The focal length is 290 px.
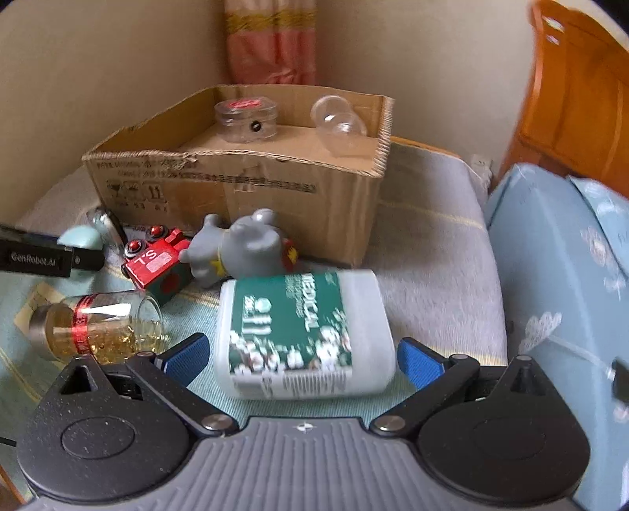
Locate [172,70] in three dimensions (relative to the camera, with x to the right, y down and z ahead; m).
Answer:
(-0.304, -0.456, 0.507)

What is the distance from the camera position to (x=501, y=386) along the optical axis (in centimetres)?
6.4

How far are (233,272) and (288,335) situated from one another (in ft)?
0.194

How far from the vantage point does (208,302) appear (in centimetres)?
18.8

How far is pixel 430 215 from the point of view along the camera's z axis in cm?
26.1

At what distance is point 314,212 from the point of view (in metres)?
0.177

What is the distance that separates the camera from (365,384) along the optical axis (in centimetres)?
12.3

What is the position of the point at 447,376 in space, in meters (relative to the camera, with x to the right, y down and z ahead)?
(0.042, 0.032, 0.075)

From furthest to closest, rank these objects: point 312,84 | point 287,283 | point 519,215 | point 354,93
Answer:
point 312,84 → point 519,215 → point 354,93 → point 287,283

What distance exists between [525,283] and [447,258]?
1.561ft

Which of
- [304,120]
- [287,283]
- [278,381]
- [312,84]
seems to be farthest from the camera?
[312,84]

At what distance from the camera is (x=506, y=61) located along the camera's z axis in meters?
0.590

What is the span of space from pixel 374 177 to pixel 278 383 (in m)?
0.115

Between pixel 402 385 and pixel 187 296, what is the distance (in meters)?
0.150

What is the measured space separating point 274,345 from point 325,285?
41 millimetres

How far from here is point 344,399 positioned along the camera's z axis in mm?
148

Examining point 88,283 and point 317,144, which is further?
point 317,144

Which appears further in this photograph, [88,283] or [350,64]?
[350,64]

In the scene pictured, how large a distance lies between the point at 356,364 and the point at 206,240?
0.120 m

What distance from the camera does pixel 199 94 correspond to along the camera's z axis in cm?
32.0

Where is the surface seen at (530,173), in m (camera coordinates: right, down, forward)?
(0.632, -0.271, 0.606)

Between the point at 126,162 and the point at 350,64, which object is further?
the point at 350,64

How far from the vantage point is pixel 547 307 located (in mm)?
411
